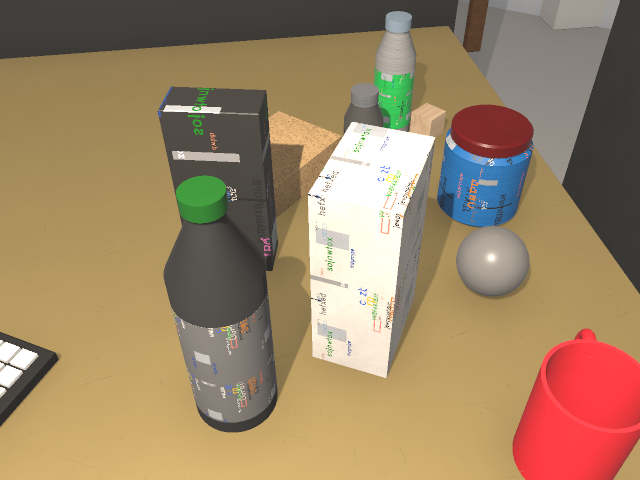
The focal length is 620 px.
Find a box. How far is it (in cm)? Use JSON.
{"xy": [367, 244], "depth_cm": 43.7}
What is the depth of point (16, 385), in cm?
51.4
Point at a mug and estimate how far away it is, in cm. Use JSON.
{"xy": [590, 396], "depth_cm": 47.0}
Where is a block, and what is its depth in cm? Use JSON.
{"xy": [428, 120], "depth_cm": 77.8}
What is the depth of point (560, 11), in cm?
277.0
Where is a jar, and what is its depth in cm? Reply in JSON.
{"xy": [485, 165], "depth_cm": 61.4}
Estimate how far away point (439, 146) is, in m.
0.789
